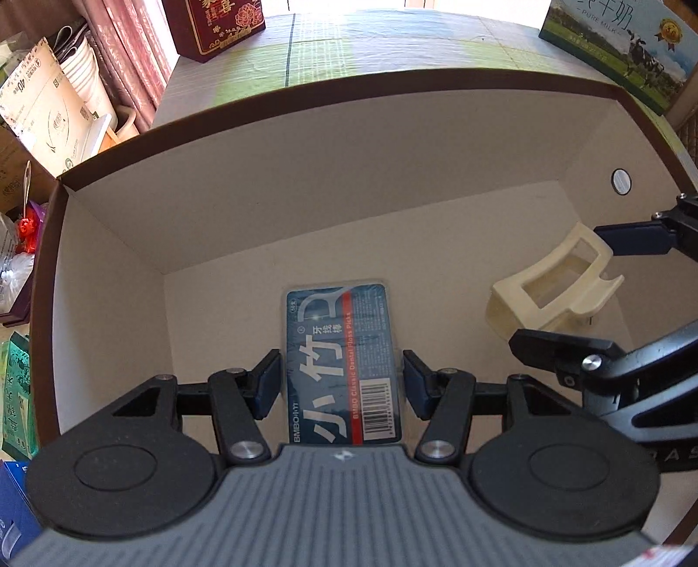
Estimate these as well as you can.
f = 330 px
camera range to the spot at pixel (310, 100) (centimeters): 11.5
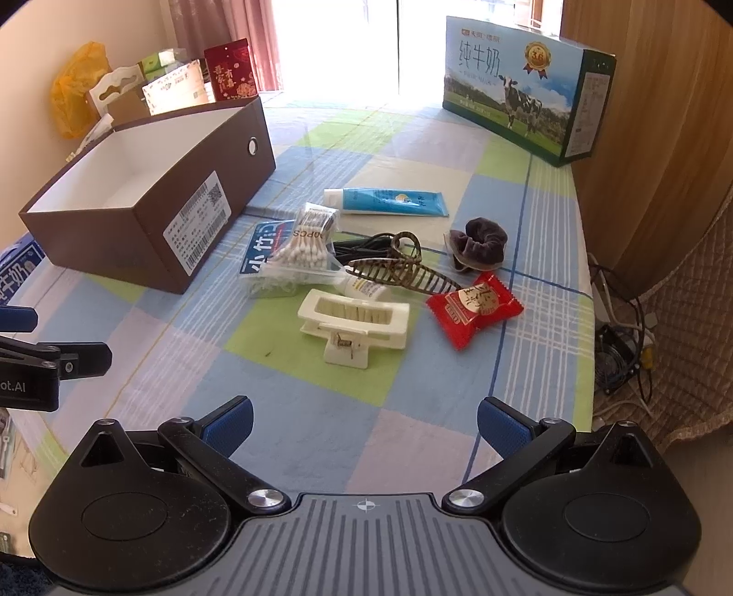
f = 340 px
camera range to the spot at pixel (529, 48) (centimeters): 33.0
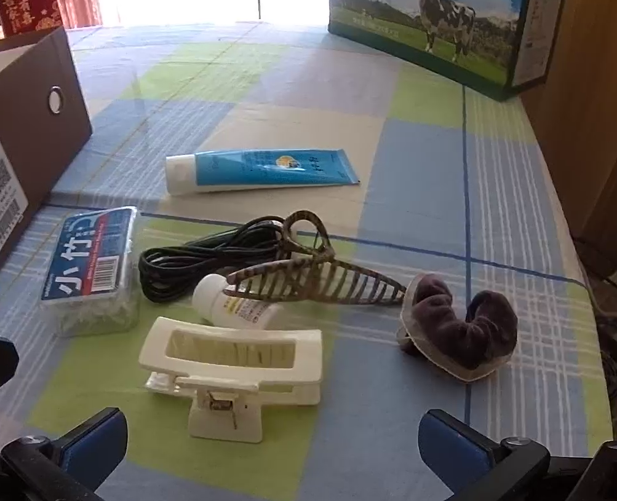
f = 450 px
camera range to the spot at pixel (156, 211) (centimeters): 31.6
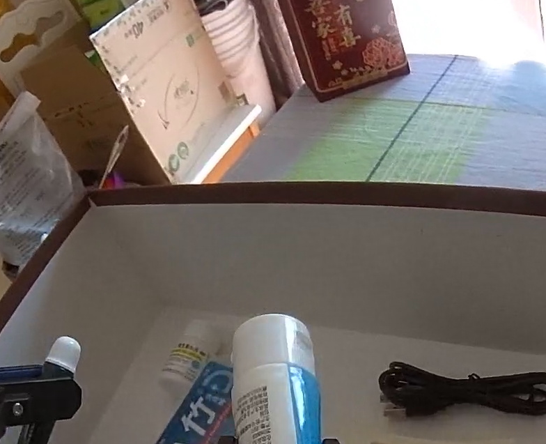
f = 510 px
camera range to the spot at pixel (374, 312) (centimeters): 28.6
